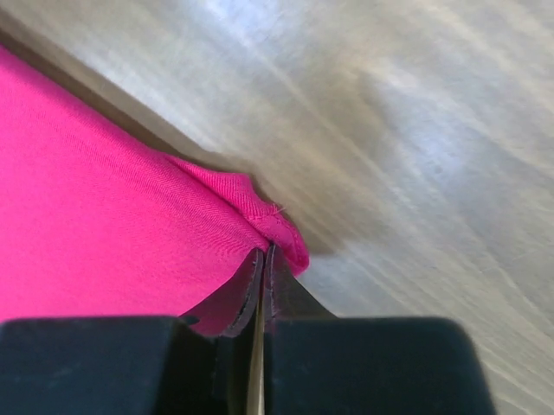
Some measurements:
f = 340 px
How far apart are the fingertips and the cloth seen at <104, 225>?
approximately 7.9 cm

